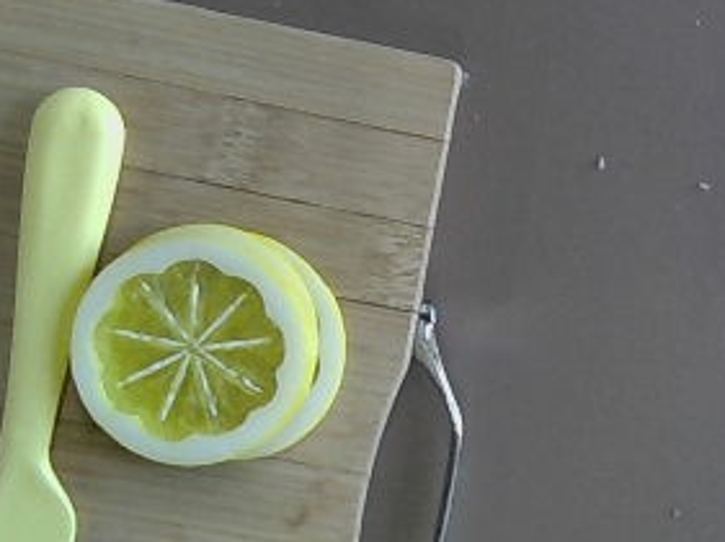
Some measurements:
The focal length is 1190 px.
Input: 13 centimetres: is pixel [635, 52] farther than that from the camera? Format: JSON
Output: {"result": true}
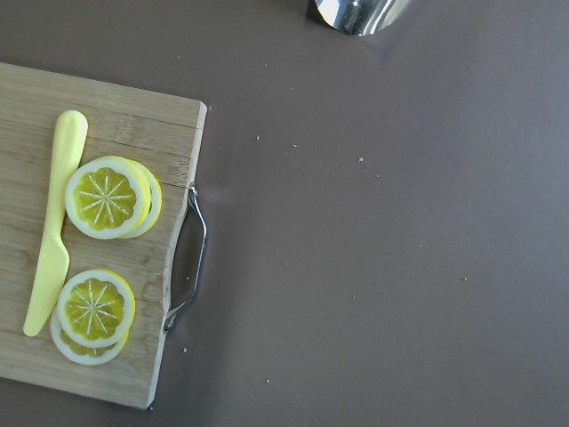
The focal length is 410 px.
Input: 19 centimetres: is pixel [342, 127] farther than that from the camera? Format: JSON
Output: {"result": true}
